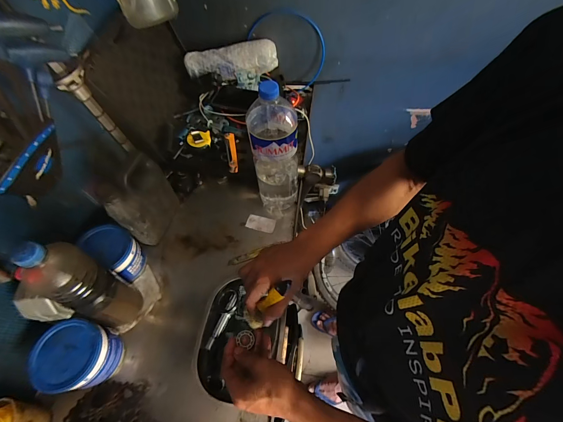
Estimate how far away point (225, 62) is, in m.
0.734
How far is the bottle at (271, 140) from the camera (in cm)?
54.8
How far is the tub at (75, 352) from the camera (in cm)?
47.3
